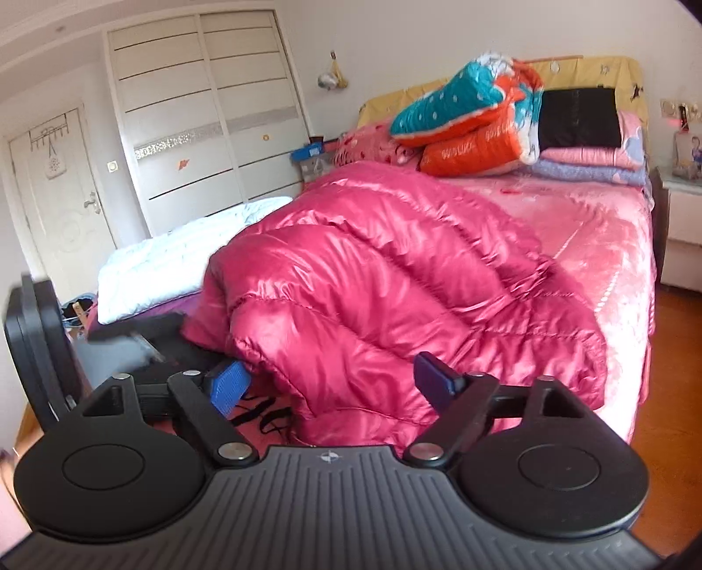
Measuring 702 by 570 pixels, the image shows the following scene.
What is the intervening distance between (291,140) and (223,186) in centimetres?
76.0

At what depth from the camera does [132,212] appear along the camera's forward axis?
2.320 m

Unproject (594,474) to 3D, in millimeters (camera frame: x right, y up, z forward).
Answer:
(48, -36, 42)

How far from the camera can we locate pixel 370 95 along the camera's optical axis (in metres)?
2.116

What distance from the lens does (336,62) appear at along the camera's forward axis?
86.05 inches

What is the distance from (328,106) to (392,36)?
2.997 feet

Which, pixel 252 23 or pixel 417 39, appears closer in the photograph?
pixel 417 39

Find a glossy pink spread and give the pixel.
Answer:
[601, 228]

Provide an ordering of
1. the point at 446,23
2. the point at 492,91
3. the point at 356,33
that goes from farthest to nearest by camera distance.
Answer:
the point at 356,33 > the point at 446,23 > the point at 492,91

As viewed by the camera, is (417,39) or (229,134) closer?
(417,39)

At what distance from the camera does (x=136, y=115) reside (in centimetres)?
189.9

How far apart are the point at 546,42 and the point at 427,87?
0.836m

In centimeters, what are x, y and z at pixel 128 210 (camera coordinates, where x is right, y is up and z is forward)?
(-183.9, 65.8, 229.7)

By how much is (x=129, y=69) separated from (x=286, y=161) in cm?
165.7

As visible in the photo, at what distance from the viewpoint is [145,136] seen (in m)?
1.975

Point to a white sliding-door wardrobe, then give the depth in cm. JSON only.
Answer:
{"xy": [206, 114], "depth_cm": 222.1}

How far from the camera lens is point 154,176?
6.818 ft

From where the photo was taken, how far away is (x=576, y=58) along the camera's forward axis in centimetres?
96.4

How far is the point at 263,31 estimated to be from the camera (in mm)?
2310
